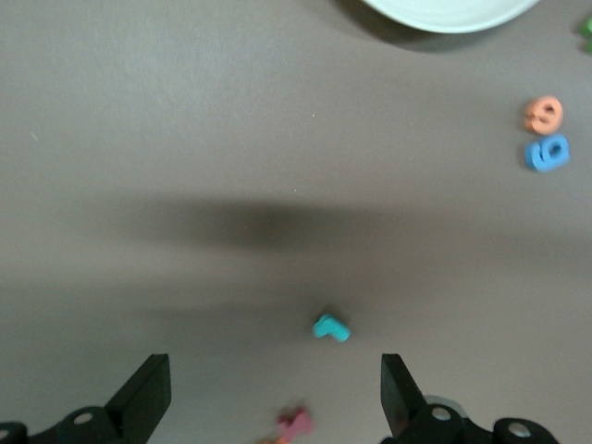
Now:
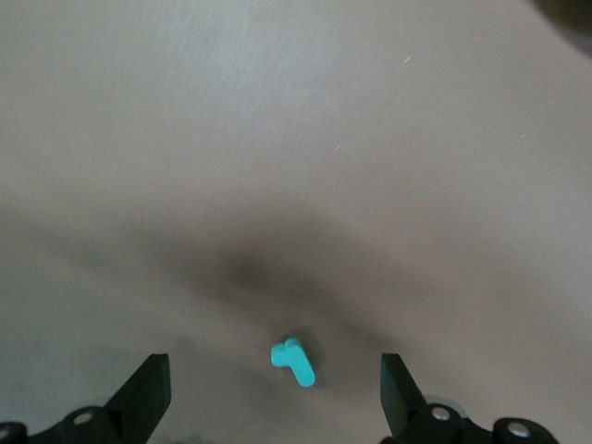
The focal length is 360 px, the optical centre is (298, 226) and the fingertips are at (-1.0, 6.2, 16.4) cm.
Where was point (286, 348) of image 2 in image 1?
[324, 323]
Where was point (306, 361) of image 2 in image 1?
[342, 325]
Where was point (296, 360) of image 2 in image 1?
[333, 327]
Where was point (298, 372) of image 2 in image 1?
[338, 334]
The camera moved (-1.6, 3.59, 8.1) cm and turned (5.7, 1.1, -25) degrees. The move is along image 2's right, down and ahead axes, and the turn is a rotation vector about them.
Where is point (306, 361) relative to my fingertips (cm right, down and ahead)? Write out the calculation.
Same point in image 1: (342, 325)
Lens distortion: small
Corrected for the turn = (342, 325) rotated by (-5.7, -1.1, 25) degrees = (281, 372)
Disparity in x = 281 - 306 = -25 px
Pixels from centre = 281 - 298 = -17 px
Depth = (focal length × move right - pixels from centre × move ahead) / disparity = (360 × (-1.6) - (-17) × 8.1) / (-25) = (-576 - (-137.7)) / (-25) = -438.3 / (-25) = 17.5 cm
Right of the camera = (x - centre x) × depth / focal length = (306 - 298) × 17.5 / 360 = 0.4 cm
Down from the camera = (y - centre y) × depth / focal length = (361 - 226) × 17.5 / 360 = 6.6 cm
Offset = (right, down, depth) - fingertips = (0.4, 6.6, 17.5) - (-1.0, 6.2, 16.4) = (1.4, 0.4, 1.1) cm
Is that point where the fingertips would close? maybe
